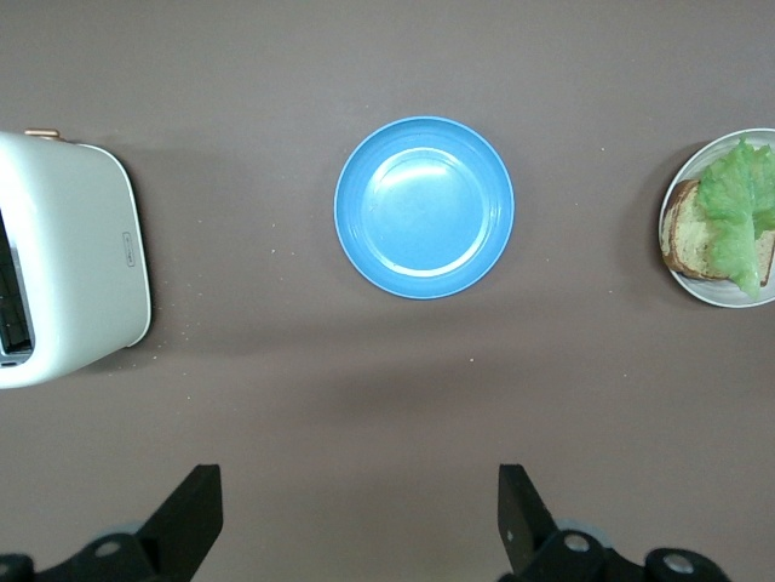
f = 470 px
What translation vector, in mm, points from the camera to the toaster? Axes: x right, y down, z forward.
[-284, -20, 417]
